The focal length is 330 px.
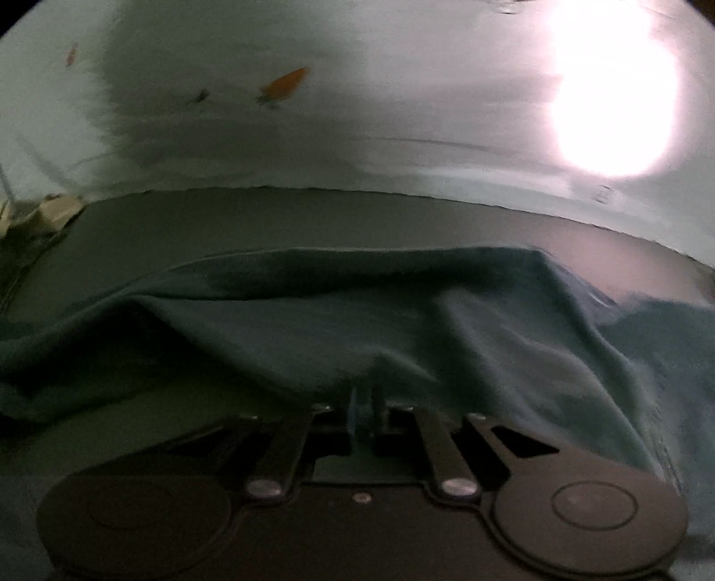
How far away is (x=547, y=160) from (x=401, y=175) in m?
0.190

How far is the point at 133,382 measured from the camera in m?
0.201

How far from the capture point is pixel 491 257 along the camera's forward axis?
0.251m

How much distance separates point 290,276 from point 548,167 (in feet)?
1.164

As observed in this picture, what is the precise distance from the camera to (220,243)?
0.332 meters

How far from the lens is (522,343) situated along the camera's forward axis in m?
0.211

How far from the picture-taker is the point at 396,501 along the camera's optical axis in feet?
0.174

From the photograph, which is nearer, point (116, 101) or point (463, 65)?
point (463, 65)

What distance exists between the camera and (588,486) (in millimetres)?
48

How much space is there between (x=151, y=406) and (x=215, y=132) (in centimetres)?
35.2

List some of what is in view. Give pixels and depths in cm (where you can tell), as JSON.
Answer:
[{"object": "cream garment", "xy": [53, 209]}, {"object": "carrot sheet", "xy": [312, 133], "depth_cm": 35.7}, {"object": "jeans", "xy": [357, 313], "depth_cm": 22.8}]

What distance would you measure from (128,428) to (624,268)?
509 millimetres

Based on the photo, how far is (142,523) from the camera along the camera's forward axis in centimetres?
3.8

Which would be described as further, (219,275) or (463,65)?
(463,65)

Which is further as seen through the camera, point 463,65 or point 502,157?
point 502,157

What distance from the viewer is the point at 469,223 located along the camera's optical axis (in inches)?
14.00

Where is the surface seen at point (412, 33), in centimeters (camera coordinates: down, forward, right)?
(-28.6, 25.4, 4.8)

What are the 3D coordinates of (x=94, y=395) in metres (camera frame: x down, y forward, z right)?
(0.066, 0.188, -0.209)
